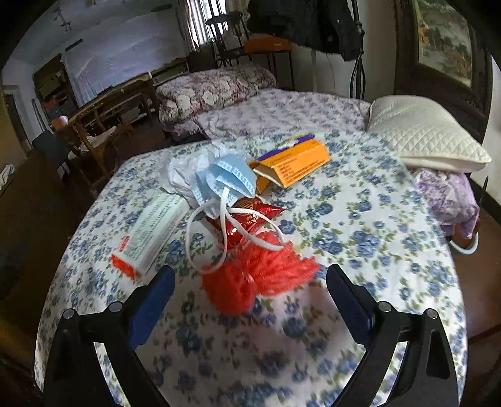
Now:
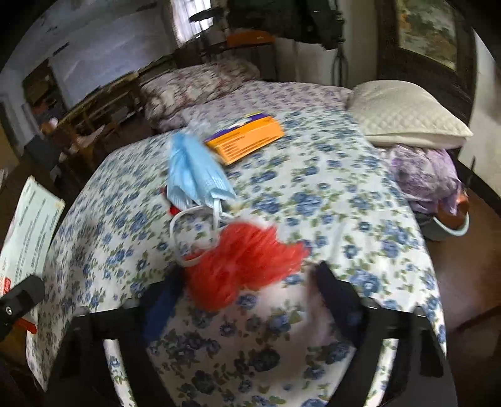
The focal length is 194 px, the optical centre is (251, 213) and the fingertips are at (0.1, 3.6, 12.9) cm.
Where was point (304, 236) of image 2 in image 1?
[367, 278]
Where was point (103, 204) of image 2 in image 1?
[125, 222]
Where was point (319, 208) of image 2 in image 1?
[378, 250]
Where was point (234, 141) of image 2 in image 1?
[287, 163]
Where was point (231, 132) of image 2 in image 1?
[282, 153]
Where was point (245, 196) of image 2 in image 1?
[304, 232]
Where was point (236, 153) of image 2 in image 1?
[289, 177]
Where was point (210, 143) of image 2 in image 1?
[263, 163]
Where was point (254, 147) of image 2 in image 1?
[304, 172]
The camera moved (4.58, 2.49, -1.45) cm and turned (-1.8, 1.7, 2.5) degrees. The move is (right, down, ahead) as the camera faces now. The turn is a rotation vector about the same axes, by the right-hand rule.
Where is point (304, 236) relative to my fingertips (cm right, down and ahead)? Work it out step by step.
In image 1: (367, 278)
Lens distortion: too large to triangulate
Depth by eye ≈ 13.7 cm
Right of the camera = (x - centre x) * depth / focal length = (304 - 251) * 13.7 / 194 = 3.7 cm
Down from the camera = (y - centre y) * depth / focal length = (236 - 213) * 13.7 / 194 = 1.6 cm
Offset = (right, down, depth) - fingertips = (3.7, 1.6, 13.7) - (0.1, 3.6, 12.9) = (3.6, -2.0, 0.8) cm
Between the fingers? maybe
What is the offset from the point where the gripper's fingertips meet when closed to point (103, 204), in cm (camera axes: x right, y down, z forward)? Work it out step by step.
In image 1: (125, 222)
Lens distortion: too large to triangulate
Depth by eye ≈ 21.5 cm
Right of the camera ≈ -20.9 cm
Down from the camera ≈ -1.2 cm
Offset = (right, down, depth) - fingertips = (-20.9, -1.2, 21.5) - (0.1, 3.6, 12.9) = (-21.0, -4.8, 8.6) cm
Between the fingers? no
